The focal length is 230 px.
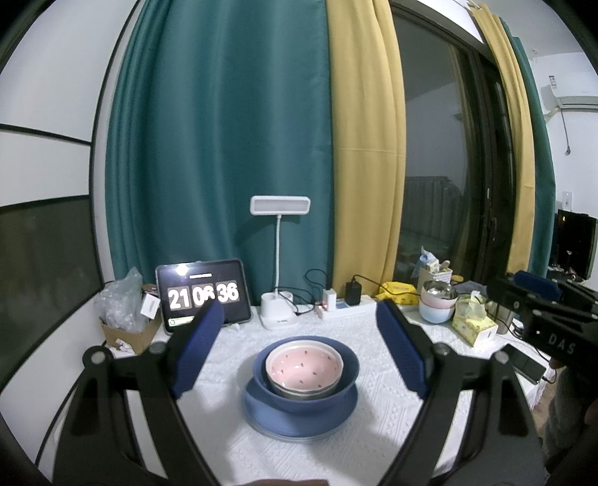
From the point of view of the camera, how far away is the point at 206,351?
8.5 cm

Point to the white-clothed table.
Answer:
(374, 441)

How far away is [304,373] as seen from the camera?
358 mm

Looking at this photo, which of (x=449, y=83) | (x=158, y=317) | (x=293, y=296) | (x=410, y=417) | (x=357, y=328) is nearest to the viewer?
(x=410, y=417)

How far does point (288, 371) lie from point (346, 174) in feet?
1.679

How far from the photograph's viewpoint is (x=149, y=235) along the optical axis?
58.7cm

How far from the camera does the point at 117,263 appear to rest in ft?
1.607

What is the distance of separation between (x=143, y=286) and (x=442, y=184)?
1599 millimetres

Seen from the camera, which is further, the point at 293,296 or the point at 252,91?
the point at 293,296

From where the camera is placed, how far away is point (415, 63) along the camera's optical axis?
99.6 cm

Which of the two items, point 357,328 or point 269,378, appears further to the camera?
point 357,328

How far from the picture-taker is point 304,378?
0.348 meters

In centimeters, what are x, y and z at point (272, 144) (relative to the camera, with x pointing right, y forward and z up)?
(-6.6, 57.2, 26.0)

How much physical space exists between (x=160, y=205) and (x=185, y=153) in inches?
6.25

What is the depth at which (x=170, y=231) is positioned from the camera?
576 millimetres

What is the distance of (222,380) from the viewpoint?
38.0cm

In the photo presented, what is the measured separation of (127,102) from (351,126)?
65.9cm

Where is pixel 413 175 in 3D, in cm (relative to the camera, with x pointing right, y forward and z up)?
(68.4, 118.7, 39.2)
